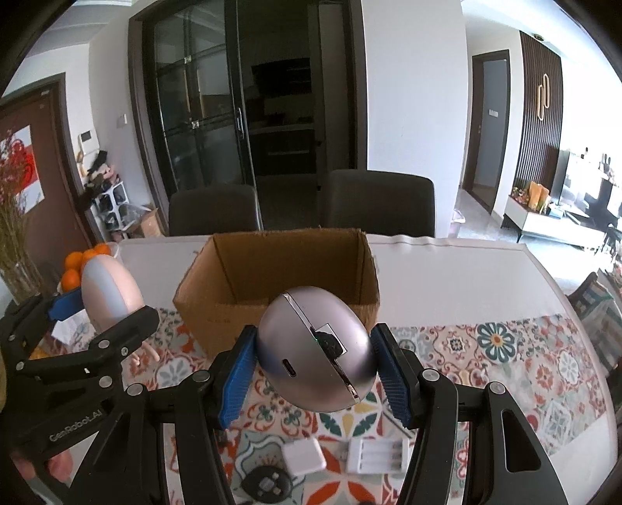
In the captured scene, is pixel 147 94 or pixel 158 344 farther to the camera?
pixel 147 94

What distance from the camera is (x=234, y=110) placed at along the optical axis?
1.183 meters

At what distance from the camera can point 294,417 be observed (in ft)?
0.890

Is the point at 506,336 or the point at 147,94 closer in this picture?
the point at 506,336

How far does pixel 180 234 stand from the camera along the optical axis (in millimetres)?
731

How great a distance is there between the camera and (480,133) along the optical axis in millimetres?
2442

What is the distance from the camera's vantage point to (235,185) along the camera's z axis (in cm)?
67.2

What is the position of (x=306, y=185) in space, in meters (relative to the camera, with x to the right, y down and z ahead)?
(-0.108, -1.051, 2.949)

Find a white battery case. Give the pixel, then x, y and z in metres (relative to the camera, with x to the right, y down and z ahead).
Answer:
[377, 454], at (0.076, 0.227, 0.218)

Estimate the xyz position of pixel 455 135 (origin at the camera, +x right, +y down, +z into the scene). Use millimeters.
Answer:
(812, -761, 1049)

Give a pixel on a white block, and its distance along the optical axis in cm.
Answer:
(303, 454), 20.8 cm

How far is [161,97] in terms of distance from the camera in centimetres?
109.9

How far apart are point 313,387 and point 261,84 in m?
3.526

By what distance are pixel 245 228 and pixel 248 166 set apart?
94.6 centimetres

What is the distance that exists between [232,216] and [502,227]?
9.084 ft

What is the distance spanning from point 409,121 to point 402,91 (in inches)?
7.01

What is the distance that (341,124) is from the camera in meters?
1.305

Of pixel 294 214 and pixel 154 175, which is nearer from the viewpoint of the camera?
pixel 154 175

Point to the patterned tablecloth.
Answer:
(525, 361)

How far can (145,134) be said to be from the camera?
3.930ft
